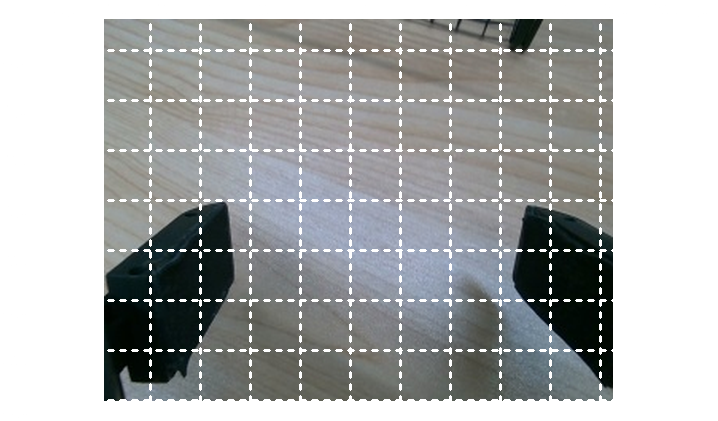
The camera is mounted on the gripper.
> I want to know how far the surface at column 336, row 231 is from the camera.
Estimated at 11.9 centimeters.
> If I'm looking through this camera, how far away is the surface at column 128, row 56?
Its depth is about 16.0 centimeters.
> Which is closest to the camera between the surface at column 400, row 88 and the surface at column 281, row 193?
That's the surface at column 281, row 193.
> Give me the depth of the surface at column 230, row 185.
12.7 centimeters.
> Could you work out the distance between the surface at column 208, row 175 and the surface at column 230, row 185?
Just about 1.0 centimeters.
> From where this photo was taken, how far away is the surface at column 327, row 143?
Around 13.8 centimeters.
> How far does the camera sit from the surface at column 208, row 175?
Depth: 12.8 centimeters.
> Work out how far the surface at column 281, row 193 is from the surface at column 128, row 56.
Around 11.1 centimeters.
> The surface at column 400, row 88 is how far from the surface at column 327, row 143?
Straight line: 4.5 centimeters.
